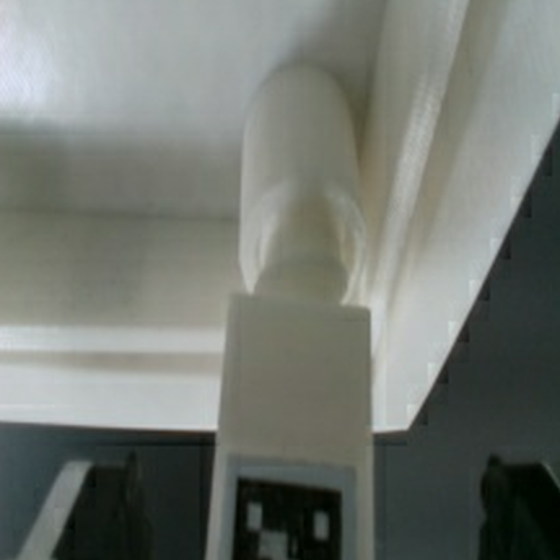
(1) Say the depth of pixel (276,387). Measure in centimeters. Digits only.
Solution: 9.1
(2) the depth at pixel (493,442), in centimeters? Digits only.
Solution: 22.5
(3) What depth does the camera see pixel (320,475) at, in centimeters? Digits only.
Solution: 8.6
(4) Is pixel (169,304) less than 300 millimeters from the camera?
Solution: yes
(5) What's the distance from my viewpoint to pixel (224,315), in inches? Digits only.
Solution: 5.1
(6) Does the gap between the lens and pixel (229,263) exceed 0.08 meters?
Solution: yes
